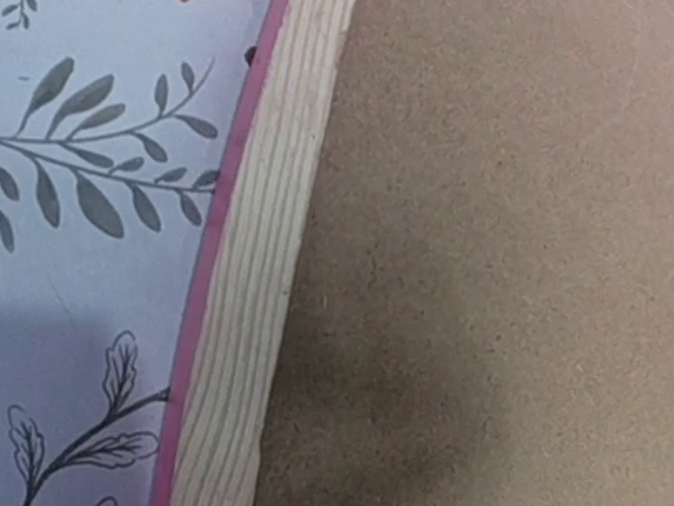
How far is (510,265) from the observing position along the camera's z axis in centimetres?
14.0

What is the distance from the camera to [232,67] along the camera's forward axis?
0.394 feet

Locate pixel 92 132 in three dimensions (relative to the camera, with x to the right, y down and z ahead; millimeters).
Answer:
(-49, -25, 105)

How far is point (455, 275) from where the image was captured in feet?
0.434

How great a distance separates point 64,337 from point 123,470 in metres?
0.028

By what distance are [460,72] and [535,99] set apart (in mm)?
28

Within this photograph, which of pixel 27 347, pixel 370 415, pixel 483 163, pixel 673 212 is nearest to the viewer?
pixel 27 347

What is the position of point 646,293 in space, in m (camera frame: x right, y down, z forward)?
(0.101, 0.012, 0.166)

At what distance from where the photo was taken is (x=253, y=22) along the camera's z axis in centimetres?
12.4

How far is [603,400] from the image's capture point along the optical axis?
0.492 feet

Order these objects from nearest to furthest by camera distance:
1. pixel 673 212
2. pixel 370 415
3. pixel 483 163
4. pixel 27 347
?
1. pixel 27 347
2. pixel 370 415
3. pixel 483 163
4. pixel 673 212

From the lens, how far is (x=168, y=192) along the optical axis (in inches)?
4.35

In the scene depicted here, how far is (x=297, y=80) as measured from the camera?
0.393 ft

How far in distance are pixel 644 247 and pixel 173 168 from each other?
5.78 inches

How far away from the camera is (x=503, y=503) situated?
0.422ft

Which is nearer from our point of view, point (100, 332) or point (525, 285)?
point (100, 332)

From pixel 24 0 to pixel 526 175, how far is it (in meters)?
0.132

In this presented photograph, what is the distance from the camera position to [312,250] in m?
0.117

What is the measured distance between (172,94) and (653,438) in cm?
17.4

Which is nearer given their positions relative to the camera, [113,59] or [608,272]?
[113,59]

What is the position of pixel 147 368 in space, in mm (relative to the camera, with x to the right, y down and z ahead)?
(-37, 22, 104)

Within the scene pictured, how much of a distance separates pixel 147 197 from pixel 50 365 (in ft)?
0.123
